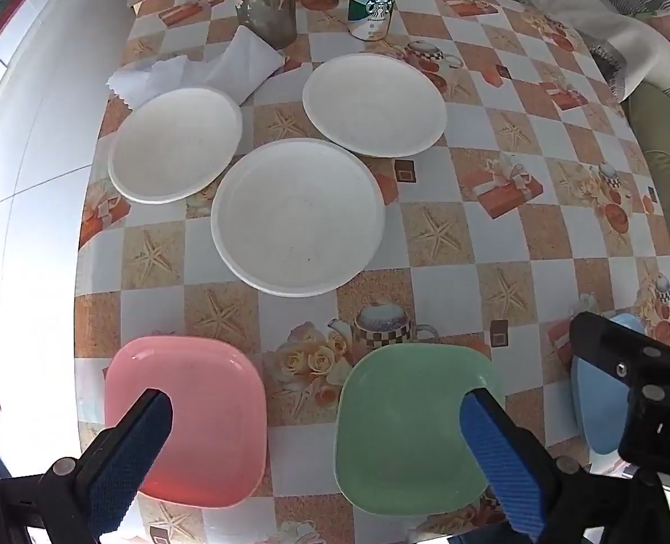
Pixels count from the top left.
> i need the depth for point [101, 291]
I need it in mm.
About 296 millimeters.
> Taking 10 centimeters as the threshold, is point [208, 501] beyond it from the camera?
yes
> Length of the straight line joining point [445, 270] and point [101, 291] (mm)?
Just about 338 millimeters.
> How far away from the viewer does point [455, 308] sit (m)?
0.293 meters or so.
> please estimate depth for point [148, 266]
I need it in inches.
About 12.0 inches.
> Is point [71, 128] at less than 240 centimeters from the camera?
yes
